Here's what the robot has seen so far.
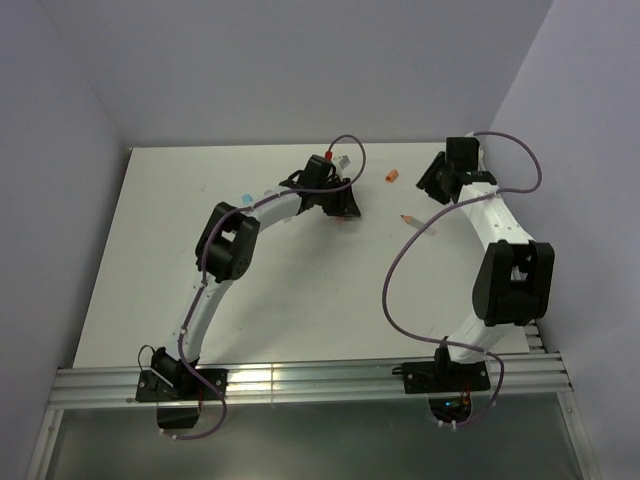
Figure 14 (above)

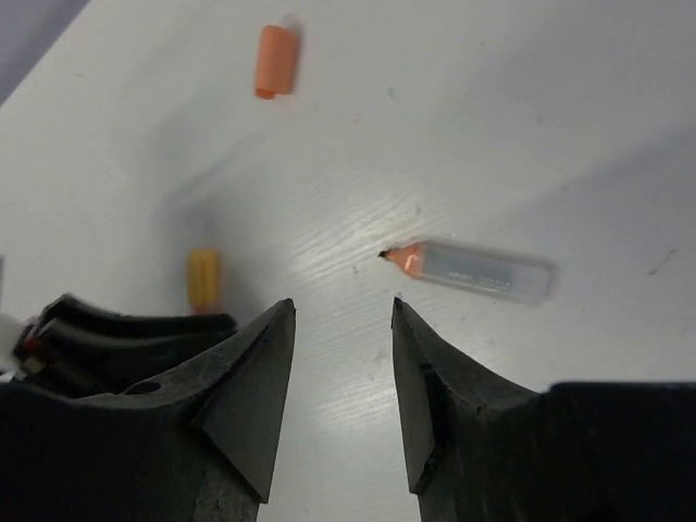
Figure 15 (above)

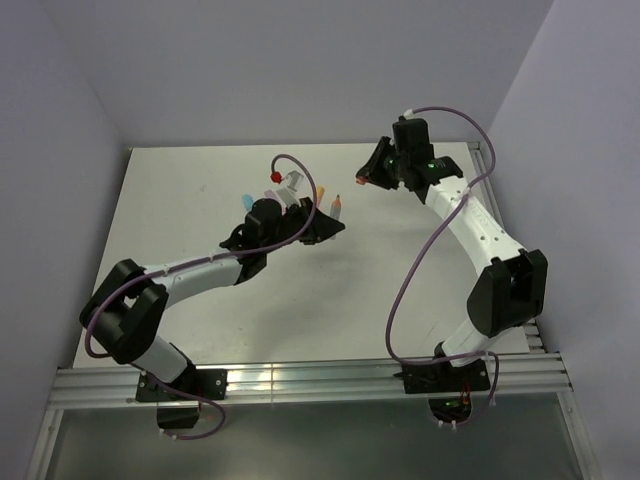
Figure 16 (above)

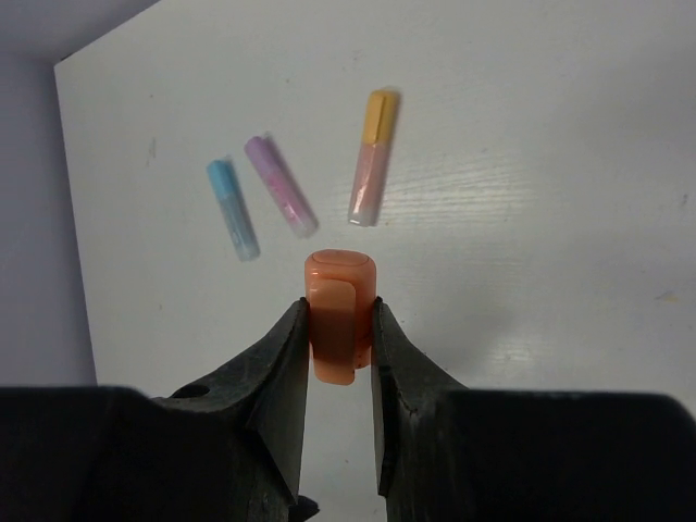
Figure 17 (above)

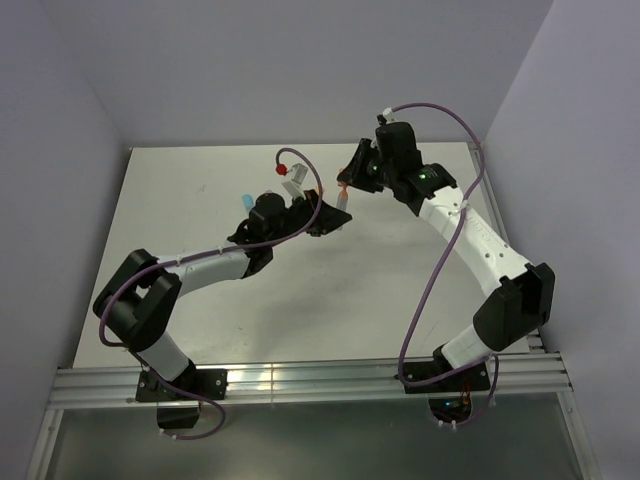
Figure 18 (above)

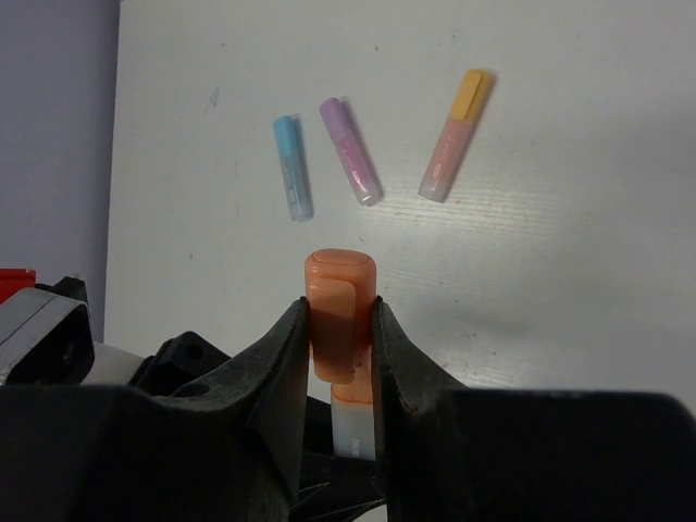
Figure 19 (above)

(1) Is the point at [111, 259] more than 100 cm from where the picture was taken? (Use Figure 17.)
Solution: no
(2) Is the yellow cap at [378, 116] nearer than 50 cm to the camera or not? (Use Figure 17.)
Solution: yes
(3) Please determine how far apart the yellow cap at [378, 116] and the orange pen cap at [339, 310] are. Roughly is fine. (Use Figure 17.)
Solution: 26 cm
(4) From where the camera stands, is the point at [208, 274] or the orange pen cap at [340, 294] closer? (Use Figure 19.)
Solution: the orange pen cap at [340, 294]
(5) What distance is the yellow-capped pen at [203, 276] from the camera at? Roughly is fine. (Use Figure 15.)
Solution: 35 cm
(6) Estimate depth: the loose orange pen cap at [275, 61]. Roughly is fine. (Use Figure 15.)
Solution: 28 cm
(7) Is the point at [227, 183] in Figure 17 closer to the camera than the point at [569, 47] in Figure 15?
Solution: no
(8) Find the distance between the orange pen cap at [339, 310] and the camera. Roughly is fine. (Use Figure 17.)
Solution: 13 cm
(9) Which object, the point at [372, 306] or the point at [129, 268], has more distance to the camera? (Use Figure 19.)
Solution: the point at [129, 268]
